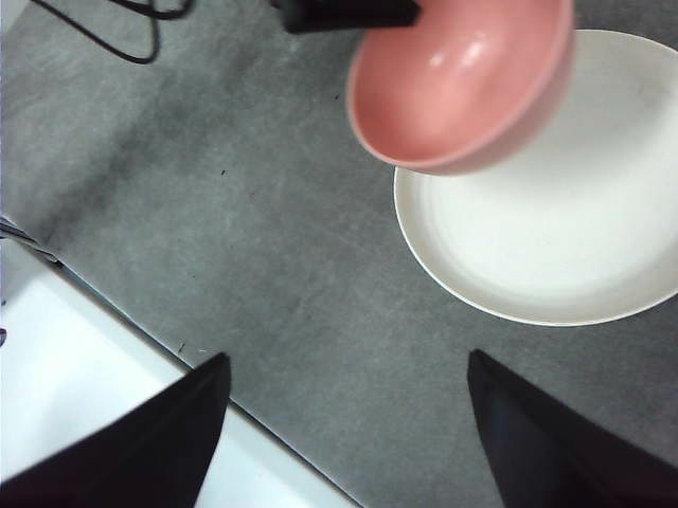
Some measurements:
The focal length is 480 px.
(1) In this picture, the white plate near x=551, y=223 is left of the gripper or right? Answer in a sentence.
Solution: Relative to the gripper, the white plate is on the right.
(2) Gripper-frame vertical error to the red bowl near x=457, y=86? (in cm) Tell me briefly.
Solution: Go 6.1 centimetres up.
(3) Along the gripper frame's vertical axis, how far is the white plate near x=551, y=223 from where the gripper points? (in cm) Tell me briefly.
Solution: It's 2.1 centimetres down.
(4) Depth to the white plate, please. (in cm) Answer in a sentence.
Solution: From where the picture was taken, the white plate is about 30.4 centimetres away.
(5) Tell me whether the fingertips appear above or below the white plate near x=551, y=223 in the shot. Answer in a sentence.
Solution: In the shot, the fingertips are below the white plate near x=551, y=223.
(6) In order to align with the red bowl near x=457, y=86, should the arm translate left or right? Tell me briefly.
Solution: The red bowl is positioned to the gripper's right.
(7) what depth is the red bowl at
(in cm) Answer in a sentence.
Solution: In this image, the depth of the red bowl is roughly 29.0 centimetres.
